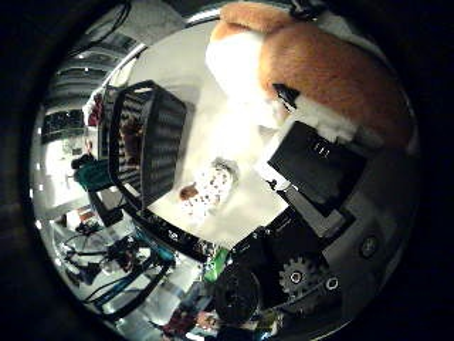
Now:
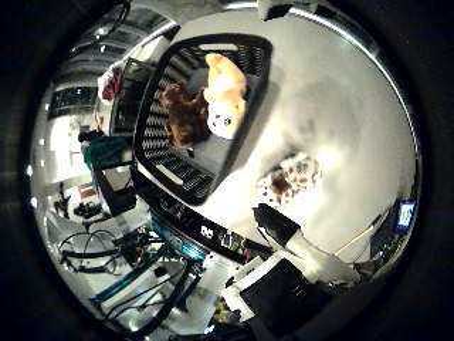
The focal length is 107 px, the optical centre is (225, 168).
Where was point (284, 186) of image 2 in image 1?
[189, 193]
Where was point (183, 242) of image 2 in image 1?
[158, 245]
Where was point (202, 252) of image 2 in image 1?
[171, 252]
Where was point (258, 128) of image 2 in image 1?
[184, 145]
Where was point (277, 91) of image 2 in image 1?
[194, 110]
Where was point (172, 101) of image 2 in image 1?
[125, 137]
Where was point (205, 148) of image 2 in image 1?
hidden
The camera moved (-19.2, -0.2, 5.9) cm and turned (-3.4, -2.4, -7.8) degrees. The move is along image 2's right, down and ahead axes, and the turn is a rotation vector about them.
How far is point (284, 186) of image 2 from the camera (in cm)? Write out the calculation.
Match in image 1: (189, 193)
Lens distortion: too large to triangulate
Depth ≈ 18.5 cm
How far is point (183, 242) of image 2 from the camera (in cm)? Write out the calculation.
Match in image 1: (158, 245)
Lens distortion: too large to triangulate
Depth ≈ 39.3 cm
